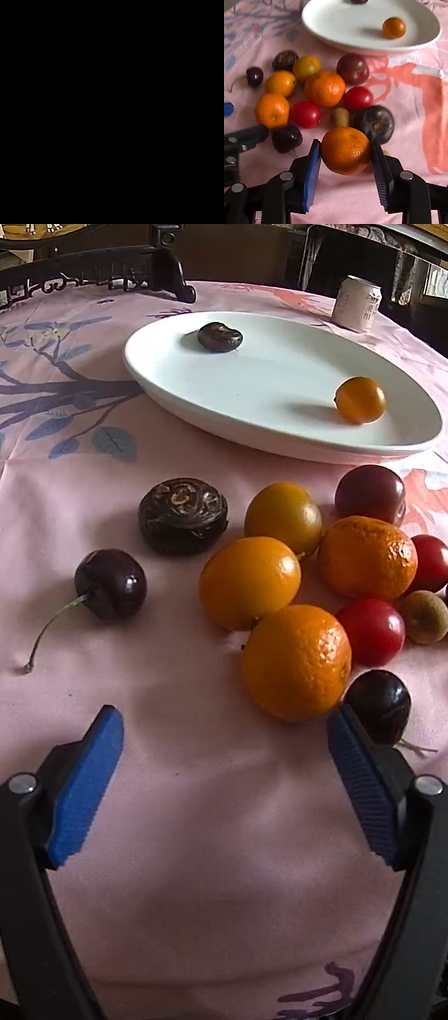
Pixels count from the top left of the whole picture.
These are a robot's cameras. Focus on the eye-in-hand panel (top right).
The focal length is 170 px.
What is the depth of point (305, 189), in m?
0.07
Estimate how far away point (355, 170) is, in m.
0.11
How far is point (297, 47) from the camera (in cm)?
26.4
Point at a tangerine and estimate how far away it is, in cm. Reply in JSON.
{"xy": [344, 155], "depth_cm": 10.7}
